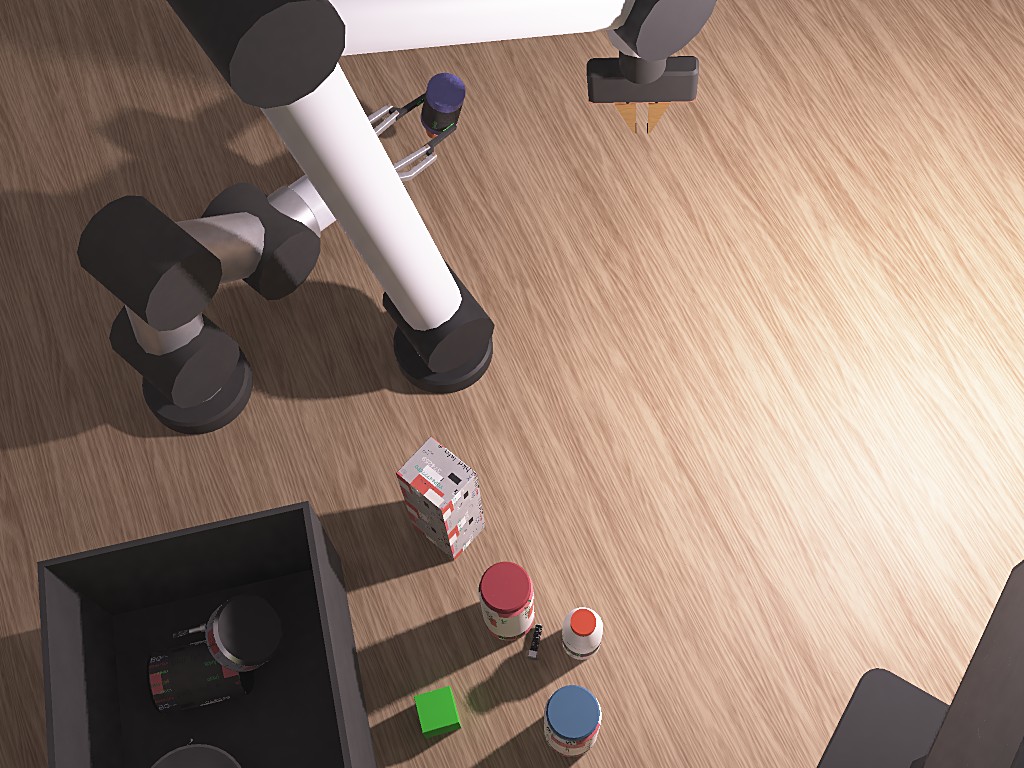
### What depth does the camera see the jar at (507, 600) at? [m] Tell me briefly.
1.30 metres, roughly.

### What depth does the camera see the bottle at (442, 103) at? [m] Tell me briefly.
1.58 metres, roughly.

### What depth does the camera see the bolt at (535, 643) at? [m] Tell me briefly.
1.41 metres, roughly.

